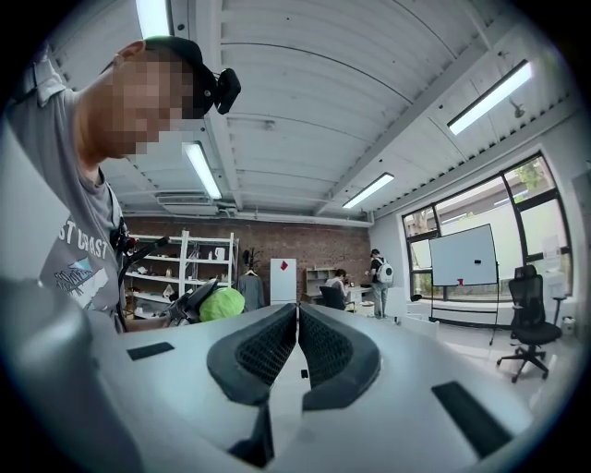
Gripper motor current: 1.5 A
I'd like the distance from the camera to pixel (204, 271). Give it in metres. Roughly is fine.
2.9 metres

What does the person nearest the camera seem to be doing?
Handling a round, light green object

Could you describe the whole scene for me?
A fisheye view looks past dark gripper jaws into a bright room with a brick back wall, shelves and large windows. A person in a cap and grey top leans in on the left near a round green object. Farther back are two other people, a whiteboard on a stand and a black office chair.

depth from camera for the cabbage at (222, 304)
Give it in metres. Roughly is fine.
0.2 metres

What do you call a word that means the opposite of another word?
An antonym

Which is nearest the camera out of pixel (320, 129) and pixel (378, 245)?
pixel (320, 129)

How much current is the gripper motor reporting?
1.5 A

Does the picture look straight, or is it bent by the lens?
Bent, with a fisheye look and dark corners

